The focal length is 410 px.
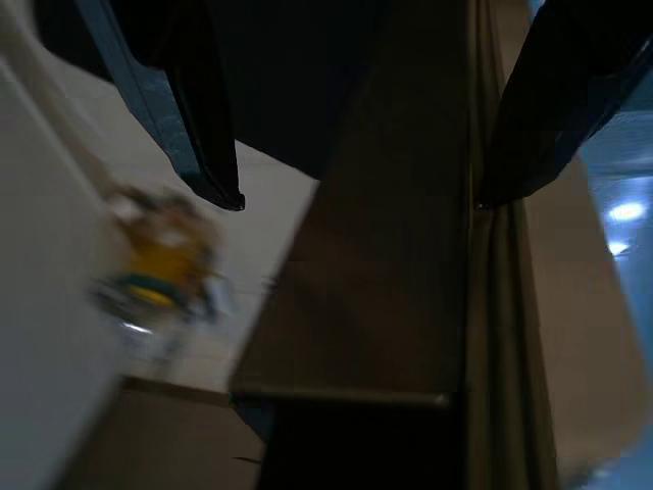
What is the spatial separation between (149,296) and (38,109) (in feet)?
1.577

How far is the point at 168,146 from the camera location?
82mm

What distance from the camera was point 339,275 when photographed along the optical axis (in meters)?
0.084

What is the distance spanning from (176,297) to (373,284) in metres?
0.971

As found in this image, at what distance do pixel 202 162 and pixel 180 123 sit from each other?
0.011m

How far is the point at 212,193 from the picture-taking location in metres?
0.104

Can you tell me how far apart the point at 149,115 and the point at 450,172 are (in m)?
0.073

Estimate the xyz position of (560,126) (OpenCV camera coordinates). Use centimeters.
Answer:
(4.3, -2.3, 7.3)

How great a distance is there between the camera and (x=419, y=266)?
0.086 metres

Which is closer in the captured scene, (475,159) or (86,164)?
(475,159)

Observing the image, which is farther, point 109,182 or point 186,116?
point 109,182

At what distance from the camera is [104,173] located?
97.5 centimetres

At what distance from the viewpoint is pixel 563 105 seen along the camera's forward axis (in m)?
0.070

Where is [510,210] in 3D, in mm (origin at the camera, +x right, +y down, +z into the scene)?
(45, -10, 98)

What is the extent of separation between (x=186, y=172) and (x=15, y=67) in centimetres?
106.5

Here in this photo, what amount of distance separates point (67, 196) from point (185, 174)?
3.299ft

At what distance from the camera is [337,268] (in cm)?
8.5

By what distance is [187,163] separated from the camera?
85mm

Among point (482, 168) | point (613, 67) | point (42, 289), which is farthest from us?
point (42, 289)

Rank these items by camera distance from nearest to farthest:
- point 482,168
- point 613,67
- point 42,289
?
point 613,67, point 482,168, point 42,289

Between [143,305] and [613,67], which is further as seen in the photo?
[143,305]

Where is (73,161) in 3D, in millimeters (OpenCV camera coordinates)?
(-589, -211, 922)

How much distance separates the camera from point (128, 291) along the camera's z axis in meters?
0.963
